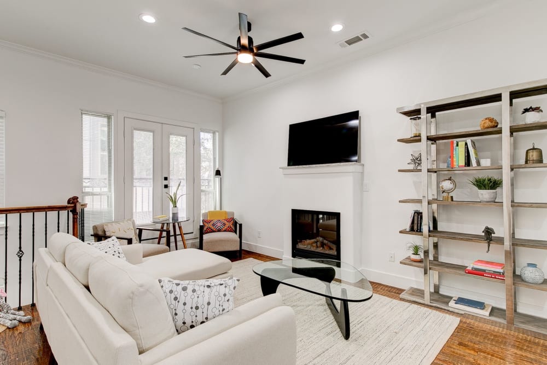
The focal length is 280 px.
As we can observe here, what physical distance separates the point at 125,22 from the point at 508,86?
3.74m

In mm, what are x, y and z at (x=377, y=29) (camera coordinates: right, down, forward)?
(1156, -1708, 3172)

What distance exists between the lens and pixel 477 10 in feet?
9.28

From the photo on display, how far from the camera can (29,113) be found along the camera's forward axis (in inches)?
143

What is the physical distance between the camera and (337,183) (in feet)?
12.3

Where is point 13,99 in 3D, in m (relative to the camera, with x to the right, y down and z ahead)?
(-3.21, -1.03, 3.52)

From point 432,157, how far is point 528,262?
1.28 metres

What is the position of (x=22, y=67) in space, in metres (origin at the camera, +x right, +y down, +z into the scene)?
(-3.16, -1.45, 3.58)

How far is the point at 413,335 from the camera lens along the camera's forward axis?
2346mm

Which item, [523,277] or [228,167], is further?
[228,167]

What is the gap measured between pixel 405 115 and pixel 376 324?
7.43 feet

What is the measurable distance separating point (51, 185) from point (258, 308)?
149 inches

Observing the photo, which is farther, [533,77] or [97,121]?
[97,121]

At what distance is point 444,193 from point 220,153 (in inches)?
162

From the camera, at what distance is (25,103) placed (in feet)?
11.8

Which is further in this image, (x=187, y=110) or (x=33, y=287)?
(x=187, y=110)

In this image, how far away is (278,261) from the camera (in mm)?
3088

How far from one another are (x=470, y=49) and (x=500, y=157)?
116 centimetres

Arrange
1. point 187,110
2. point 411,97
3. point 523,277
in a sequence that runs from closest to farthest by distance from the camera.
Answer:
1. point 523,277
2. point 411,97
3. point 187,110

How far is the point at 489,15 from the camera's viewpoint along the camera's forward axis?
2.81m

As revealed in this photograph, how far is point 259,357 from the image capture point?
127cm

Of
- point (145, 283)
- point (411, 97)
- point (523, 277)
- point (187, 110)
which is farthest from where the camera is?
point (187, 110)

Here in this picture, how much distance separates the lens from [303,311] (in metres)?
2.77
